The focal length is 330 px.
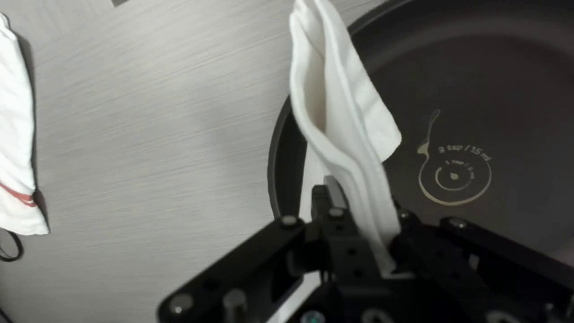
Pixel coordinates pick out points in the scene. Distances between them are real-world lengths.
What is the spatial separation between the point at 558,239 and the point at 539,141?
0.101 metres

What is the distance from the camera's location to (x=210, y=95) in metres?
0.340

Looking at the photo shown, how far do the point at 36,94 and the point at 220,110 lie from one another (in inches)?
9.85

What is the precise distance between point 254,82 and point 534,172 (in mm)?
261

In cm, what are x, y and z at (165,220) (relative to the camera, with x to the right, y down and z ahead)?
(-16.3, 7.7, 44.1)

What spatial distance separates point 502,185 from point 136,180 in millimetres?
407

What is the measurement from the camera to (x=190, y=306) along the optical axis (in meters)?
0.083

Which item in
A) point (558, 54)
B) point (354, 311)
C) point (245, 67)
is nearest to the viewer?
point (354, 311)

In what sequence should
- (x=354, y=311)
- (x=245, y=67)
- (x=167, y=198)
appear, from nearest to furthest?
(x=354, y=311)
(x=245, y=67)
(x=167, y=198)

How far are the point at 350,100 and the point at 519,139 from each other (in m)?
0.209

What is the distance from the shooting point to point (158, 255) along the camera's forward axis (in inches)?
18.85

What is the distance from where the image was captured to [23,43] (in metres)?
0.379

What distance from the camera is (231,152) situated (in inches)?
14.31

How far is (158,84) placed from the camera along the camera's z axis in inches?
13.84

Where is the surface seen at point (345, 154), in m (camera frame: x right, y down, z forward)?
(0.025, -0.003, 0.139)

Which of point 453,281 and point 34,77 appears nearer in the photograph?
point 453,281

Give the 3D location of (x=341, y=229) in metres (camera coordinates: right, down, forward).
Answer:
(0.020, 0.024, 0.119)

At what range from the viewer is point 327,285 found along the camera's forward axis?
0.094m

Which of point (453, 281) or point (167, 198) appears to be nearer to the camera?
point (453, 281)

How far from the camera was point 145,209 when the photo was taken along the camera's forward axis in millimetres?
443

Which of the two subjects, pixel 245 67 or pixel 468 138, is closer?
pixel 468 138

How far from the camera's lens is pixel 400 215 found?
0.129 metres

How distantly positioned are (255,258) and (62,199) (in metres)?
0.501
